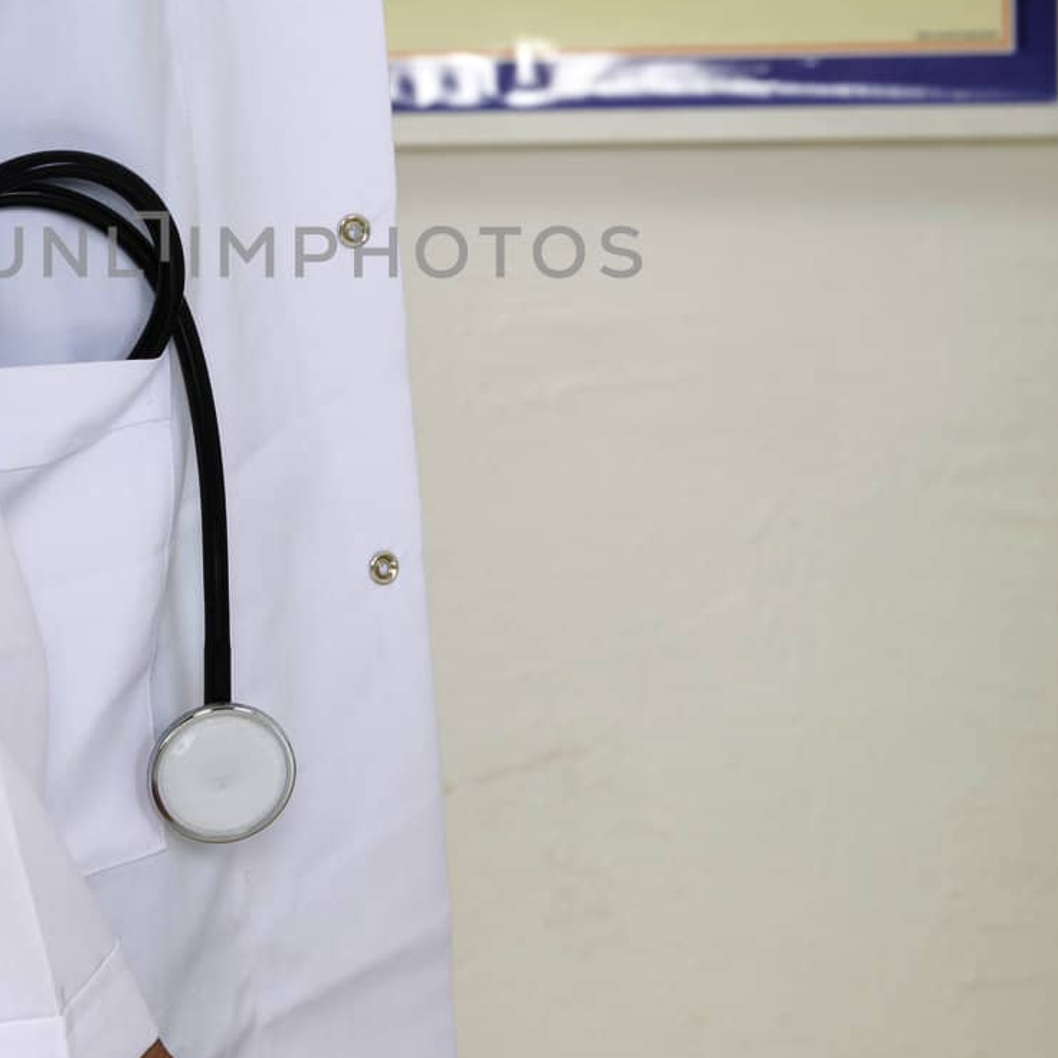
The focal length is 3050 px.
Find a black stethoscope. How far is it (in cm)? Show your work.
Position in the image: (216, 736)
Opposite edges: (78, 148), (251, 832)
Size in pixels = sqrt((251 - 78)**2 + (832 - 148)**2) = 706 px
Physical size ~ 24.3 cm
Depth = focal length * physical size / size in pixels = 3050 * 24.3 / 706 = 105.0 cm
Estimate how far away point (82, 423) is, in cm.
103.3
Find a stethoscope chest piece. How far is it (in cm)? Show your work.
Position in the image: (220, 773)
Opposite edges: (159, 808), (288, 736)
Size in pixels = sqrt((288 - 159)**2 + (808 - 736)**2) = 148 px
Physical size ~ 5.1 cm
Depth = focal length * physical size / size in pixels = 3050 * 5.1 / 148 = 105.1 cm
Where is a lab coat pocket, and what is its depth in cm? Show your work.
Position in the image: (89, 573)
Opposite edges: (71, 366), (112, 862)
Size in pixels = sqrt((112 - 71)**2 + (862 - 366)**2) = 498 px
Physical size ~ 16.9 cm
Depth = focal length * physical size / size in pixels = 3050 * 16.9 / 498 = 103.5 cm
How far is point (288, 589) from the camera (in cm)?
115.7
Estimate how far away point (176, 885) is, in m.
1.079
